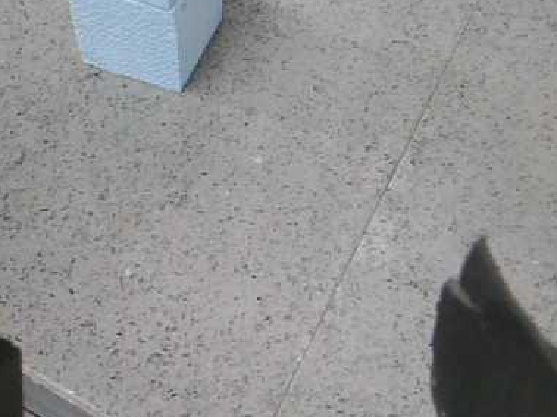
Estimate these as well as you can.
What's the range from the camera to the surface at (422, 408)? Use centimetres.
Roughly 30.6 cm from the viewpoint.
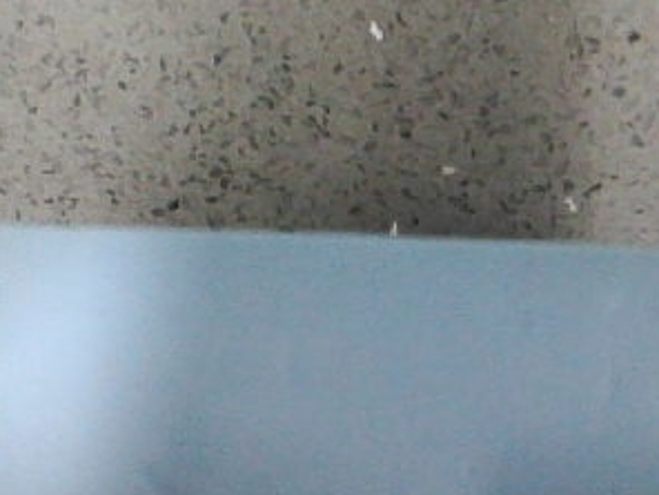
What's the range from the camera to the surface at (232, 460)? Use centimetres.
Roughly 8.4 cm from the viewpoint.
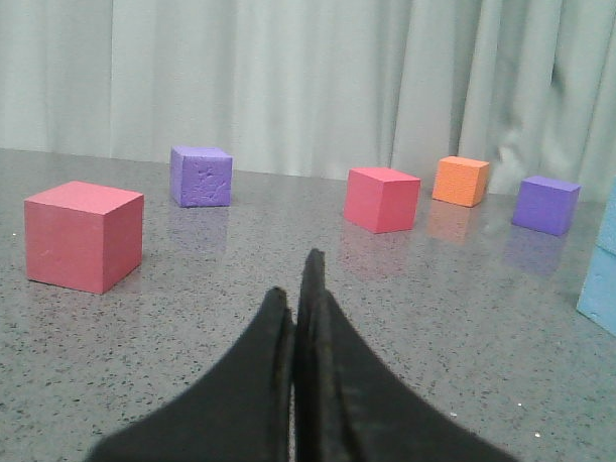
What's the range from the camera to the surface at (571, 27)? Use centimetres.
Roughly 77.3 cm from the viewpoint.
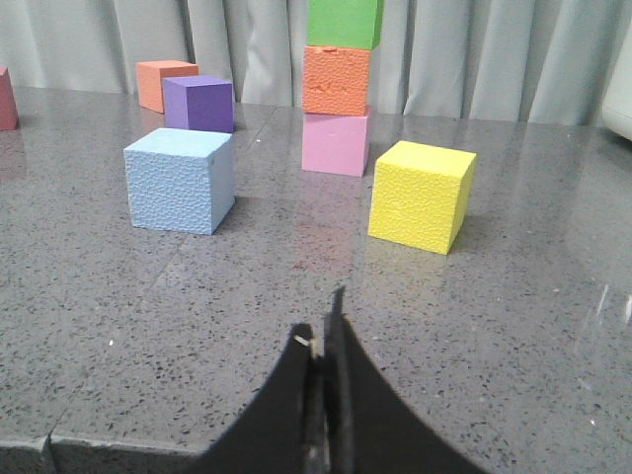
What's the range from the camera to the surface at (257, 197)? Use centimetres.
Roughly 42.3 cm from the viewpoint.
